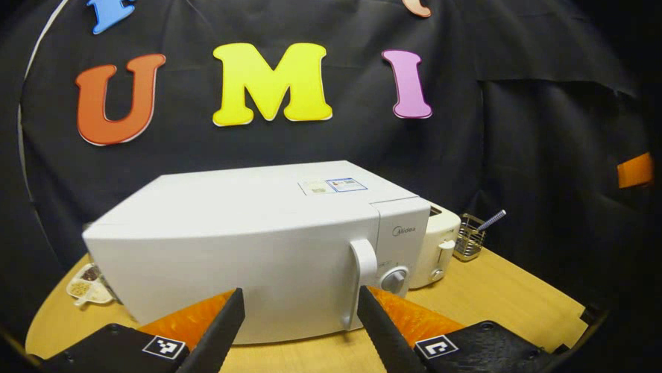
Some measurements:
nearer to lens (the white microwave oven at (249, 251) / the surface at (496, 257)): The white microwave oven at (249, 251)
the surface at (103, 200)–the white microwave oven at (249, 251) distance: 58.4 cm
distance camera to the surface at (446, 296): 37.7 cm
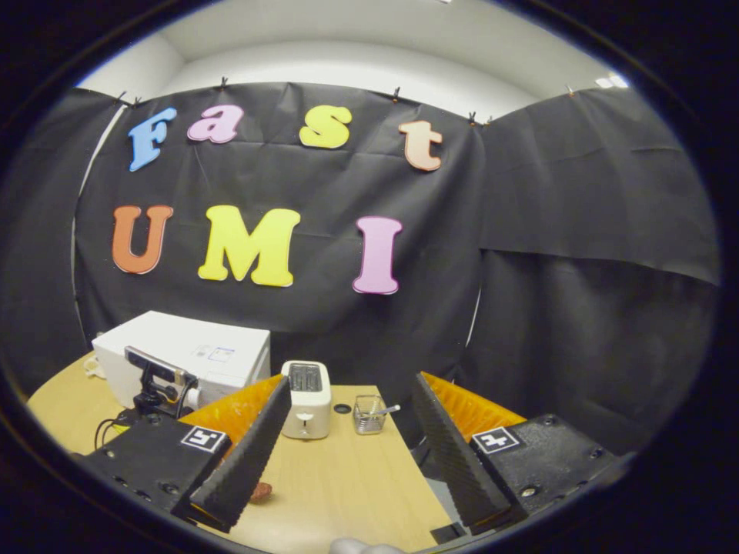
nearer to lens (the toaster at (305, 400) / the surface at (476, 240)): The toaster at (305, 400)
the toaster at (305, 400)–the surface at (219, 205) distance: 78.2 cm
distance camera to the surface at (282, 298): 82.9 cm
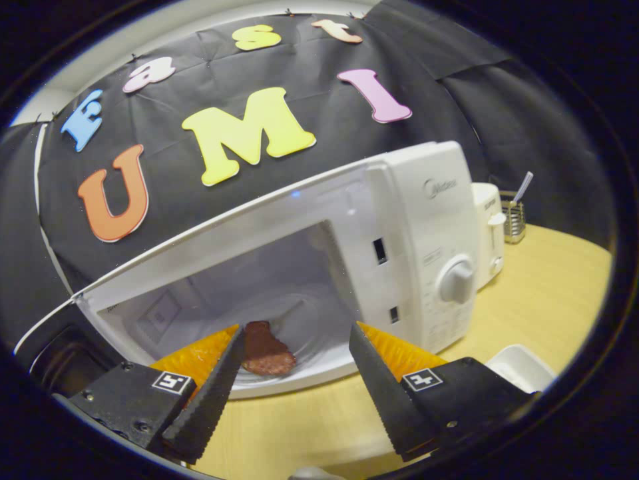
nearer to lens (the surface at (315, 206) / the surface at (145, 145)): The surface at (315, 206)
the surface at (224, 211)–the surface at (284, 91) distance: 50.0 cm
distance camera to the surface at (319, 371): 19.7 cm
